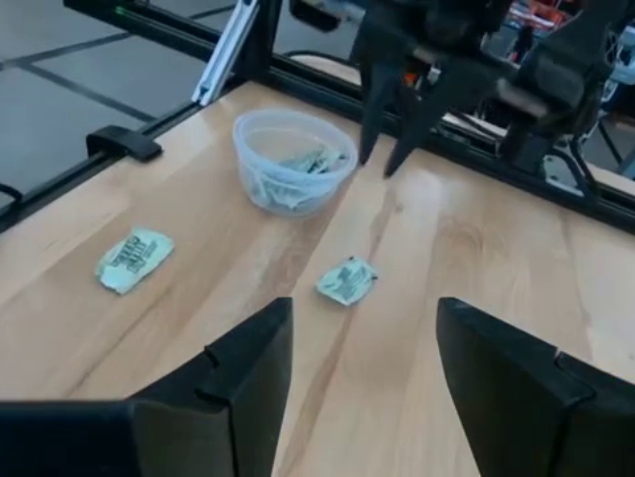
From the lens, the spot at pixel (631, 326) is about 37.2 centimetres away.
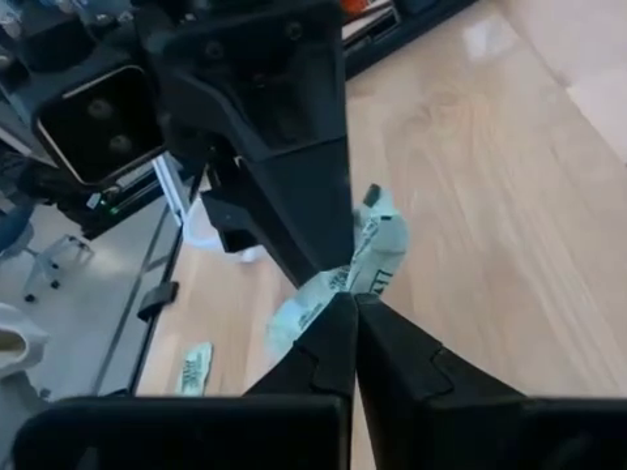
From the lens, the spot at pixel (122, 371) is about 204.3 centimetres away.
